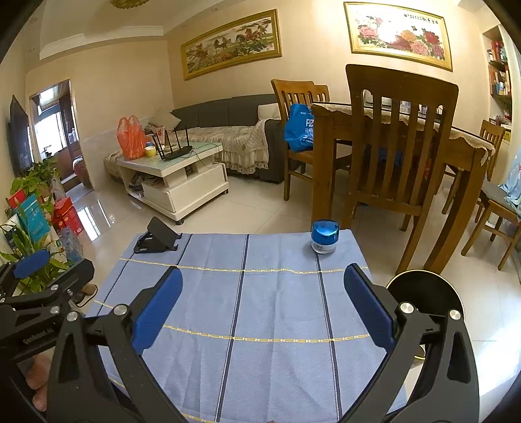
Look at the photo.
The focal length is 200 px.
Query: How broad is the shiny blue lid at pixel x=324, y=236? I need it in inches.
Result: roughly 2.4 inches
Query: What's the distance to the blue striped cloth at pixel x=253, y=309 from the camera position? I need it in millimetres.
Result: roughly 324 millimetres
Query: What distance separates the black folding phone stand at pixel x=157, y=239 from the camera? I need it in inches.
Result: roughly 19.7 inches
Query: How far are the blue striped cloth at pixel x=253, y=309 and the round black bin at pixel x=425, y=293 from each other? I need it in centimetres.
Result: roughly 44.7 centimetres
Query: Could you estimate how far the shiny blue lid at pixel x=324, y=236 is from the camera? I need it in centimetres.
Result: roughly 40.9 centimetres
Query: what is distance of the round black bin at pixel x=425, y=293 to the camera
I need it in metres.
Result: roughly 0.360 metres
